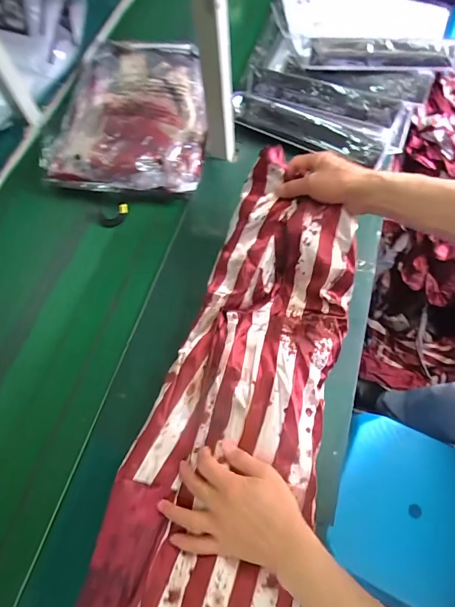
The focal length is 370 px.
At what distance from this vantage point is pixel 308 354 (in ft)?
1.59

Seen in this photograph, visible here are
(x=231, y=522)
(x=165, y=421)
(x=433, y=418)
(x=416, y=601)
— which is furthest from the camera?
(x=433, y=418)

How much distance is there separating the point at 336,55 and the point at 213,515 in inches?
31.60

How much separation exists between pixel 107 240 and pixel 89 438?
350 mm

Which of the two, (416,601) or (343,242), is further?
(416,601)

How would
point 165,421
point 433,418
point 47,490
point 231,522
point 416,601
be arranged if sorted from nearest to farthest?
point 231,522 → point 165,421 → point 47,490 → point 416,601 → point 433,418

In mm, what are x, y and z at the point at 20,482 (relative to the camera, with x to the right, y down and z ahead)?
(-324, 280, 582)

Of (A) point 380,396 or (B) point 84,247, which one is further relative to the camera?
(A) point 380,396

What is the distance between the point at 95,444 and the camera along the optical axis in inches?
22.12

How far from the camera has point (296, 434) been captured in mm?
467

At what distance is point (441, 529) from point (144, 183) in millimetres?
845

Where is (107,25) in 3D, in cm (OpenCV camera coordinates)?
(-34.8, -80.7, 108.3)

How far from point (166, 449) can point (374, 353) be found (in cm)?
96.8

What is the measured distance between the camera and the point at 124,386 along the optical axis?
56.7cm

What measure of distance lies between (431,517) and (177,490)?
20.53 inches

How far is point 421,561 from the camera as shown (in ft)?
2.20

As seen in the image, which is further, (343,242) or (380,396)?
(380,396)

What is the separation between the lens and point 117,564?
1.409 ft

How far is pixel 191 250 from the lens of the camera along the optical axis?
63.6 cm

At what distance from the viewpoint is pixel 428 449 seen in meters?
0.73

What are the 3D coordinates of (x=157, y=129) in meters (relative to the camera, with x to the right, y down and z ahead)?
(-0.131, -0.324, 0.695)

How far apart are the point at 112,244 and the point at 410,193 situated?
0.50 m

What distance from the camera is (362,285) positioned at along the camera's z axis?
2.065ft
